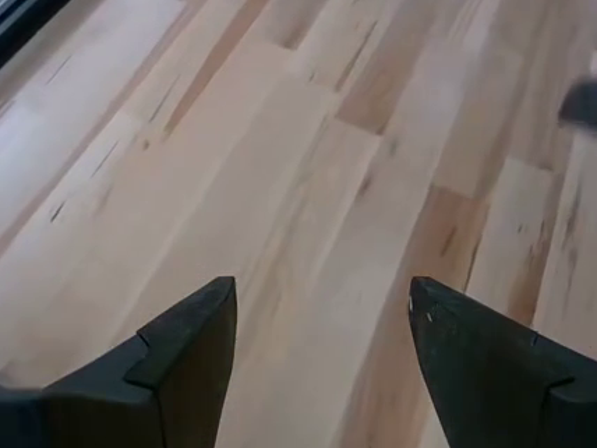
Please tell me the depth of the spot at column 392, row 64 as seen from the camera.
361mm
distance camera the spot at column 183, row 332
74mm
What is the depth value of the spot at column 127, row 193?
294mm
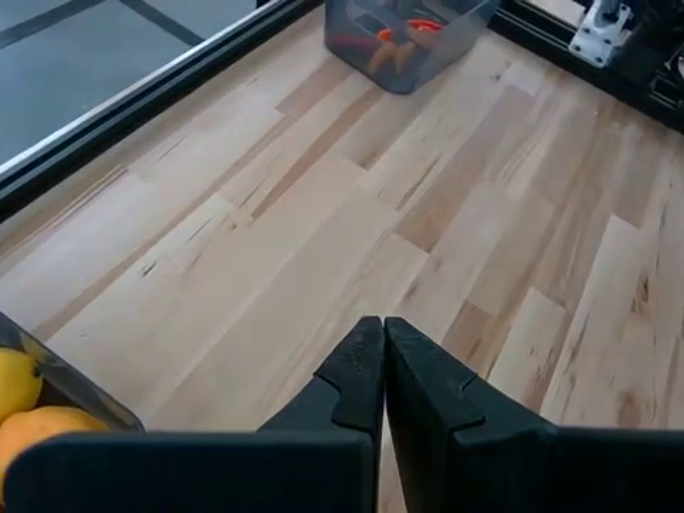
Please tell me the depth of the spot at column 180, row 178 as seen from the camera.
392mm
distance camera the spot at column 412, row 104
500mm
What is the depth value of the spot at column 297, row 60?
500mm
